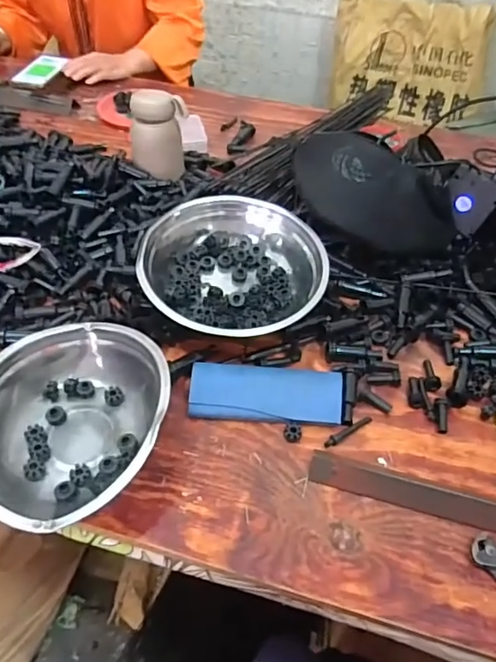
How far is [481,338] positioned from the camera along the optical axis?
0.637m

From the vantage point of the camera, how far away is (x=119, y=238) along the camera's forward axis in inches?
28.98

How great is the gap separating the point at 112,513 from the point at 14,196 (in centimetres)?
49.3

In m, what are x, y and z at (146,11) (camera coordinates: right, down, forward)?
(-0.249, -0.782, 1.249)

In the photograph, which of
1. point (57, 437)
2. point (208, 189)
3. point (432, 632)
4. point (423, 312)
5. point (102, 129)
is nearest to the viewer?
point (432, 632)

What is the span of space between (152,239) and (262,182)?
0.281 metres

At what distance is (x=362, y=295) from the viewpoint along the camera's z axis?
68.3cm

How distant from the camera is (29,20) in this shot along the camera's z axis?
53.07 inches

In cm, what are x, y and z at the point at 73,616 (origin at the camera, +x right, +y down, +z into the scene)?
(-35.9, 58.6, 111.1)

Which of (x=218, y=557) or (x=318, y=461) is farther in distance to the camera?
(x=318, y=461)

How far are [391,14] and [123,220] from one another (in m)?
1.212

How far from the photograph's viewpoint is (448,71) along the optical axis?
4.889ft

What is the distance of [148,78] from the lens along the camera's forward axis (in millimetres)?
1183

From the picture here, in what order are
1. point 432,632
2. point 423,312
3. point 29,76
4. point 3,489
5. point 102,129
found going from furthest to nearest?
1. point 29,76
2. point 102,129
3. point 423,312
4. point 3,489
5. point 432,632

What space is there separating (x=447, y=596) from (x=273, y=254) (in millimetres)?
429

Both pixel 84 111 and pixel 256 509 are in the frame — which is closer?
pixel 256 509

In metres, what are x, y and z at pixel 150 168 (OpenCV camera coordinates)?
(-0.154, -0.257, 0.816)

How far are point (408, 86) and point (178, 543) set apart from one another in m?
1.526

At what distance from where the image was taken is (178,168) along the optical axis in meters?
0.846

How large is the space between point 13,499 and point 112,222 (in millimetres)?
408

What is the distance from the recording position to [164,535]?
48.3 centimetres

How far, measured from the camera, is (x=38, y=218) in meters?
0.702

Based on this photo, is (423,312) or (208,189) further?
(208,189)
